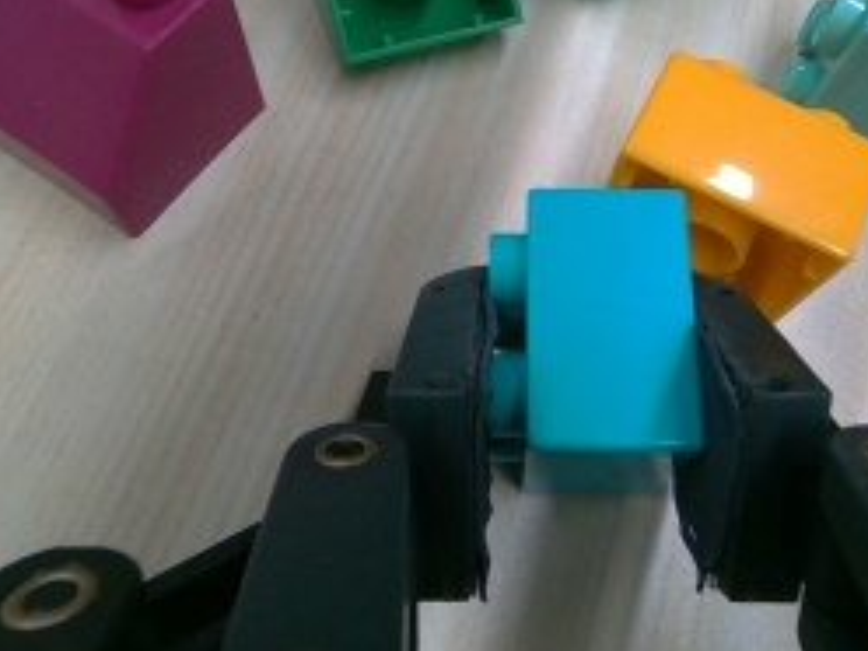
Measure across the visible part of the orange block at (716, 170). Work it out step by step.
Real size ≈ 3.1 cm
Opposite edges: (633, 127), (856, 245)
Size in pixels = sqrt((856 - 633)^2 + (245 - 127)^2) = 252 px
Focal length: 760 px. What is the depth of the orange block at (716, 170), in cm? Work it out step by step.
Depth = focal length * real size / size in pixels = 760 * 3.1 / 252 = 9.3 cm
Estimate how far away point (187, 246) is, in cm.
11.8
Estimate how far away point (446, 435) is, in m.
0.07
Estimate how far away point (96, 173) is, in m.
0.11
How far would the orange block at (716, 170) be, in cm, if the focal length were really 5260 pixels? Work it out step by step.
Depth = focal length * real size / size in pixels = 5260 * 3.1 / 252 = 64.7 cm
